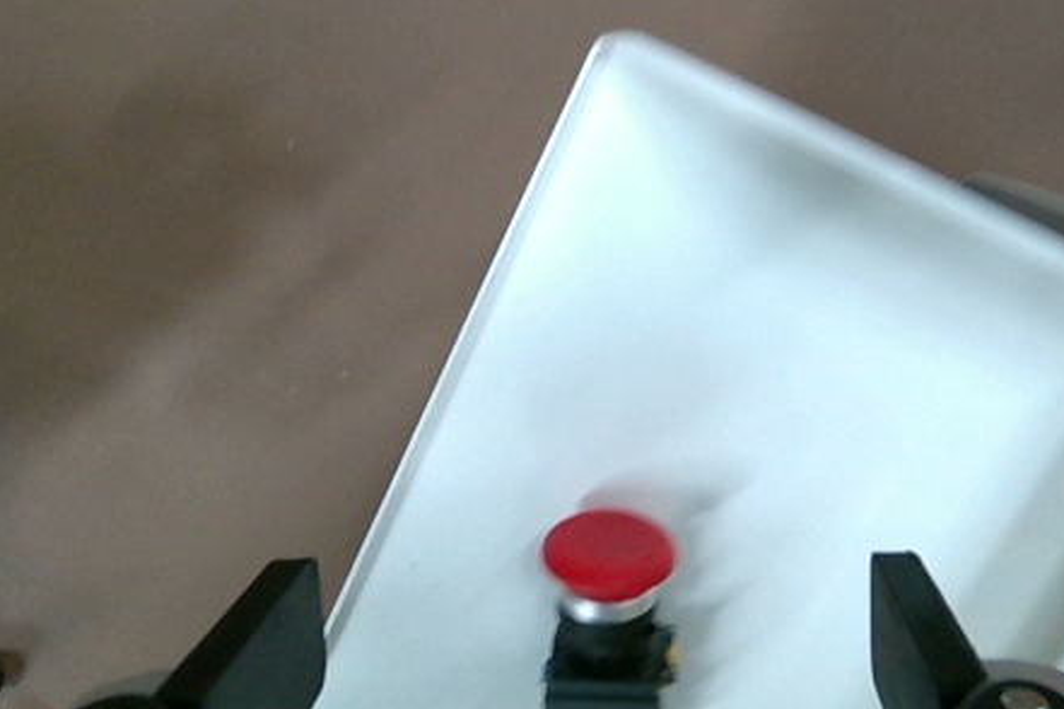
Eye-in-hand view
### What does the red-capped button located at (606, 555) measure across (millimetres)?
Approximately 37 mm

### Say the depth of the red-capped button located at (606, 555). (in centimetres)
Approximately 26.7 cm

